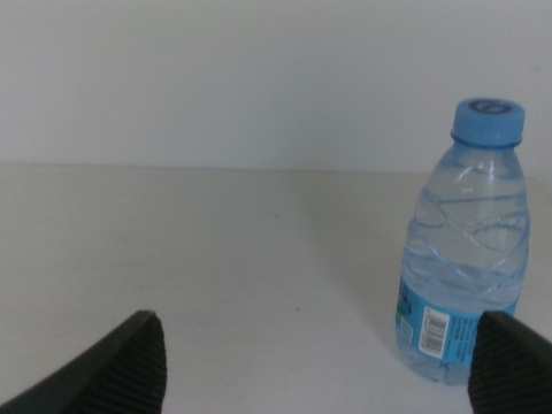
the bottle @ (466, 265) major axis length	161 millimetres
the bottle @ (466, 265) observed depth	263 millimetres
